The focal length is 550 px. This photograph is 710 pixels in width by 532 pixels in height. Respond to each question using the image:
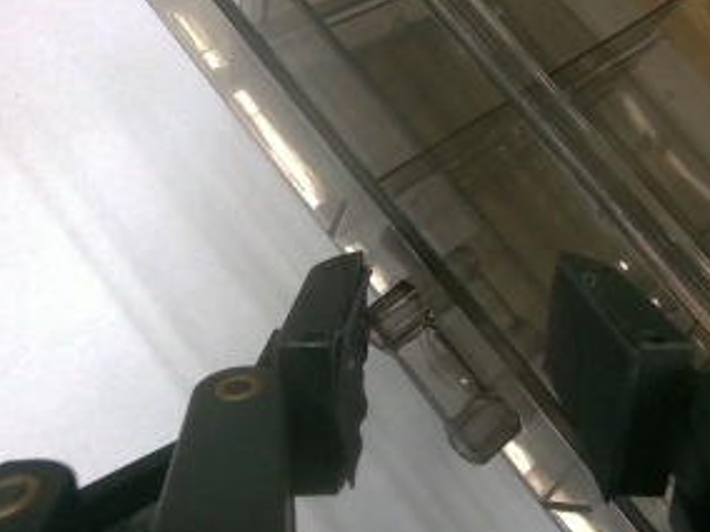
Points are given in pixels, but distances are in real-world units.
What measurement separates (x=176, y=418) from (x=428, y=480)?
8.1 cm

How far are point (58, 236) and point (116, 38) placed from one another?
0.262 feet

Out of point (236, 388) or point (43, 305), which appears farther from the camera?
point (43, 305)

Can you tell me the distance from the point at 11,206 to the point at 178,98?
0.214 feet

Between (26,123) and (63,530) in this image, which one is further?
(26,123)

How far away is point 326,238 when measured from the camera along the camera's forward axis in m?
0.197

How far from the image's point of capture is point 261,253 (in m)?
0.190

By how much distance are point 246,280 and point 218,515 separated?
138mm

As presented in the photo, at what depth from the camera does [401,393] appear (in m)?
0.182

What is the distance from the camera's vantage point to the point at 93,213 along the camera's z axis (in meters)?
0.183

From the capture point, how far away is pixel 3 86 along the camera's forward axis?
19.2 centimetres

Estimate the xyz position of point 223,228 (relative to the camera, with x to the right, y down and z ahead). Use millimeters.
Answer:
(-44, -13, 190)

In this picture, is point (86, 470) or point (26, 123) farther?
point (26, 123)

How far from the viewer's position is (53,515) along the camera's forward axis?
5.4 cm

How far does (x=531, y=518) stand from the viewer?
0.176 meters

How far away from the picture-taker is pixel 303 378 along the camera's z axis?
2.85 inches

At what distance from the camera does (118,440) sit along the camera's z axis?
6.34 inches

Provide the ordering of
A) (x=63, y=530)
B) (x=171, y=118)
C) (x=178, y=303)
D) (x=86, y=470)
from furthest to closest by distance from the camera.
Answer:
(x=171, y=118), (x=178, y=303), (x=86, y=470), (x=63, y=530)

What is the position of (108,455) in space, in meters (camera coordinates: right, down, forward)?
(-0.069, 0.054, 0.159)

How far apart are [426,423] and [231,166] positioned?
0.113m

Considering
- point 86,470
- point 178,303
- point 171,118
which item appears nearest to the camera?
point 86,470

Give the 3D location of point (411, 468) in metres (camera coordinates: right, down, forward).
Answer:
(0.018, 0.065, 0.174)

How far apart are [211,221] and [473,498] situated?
0.128m
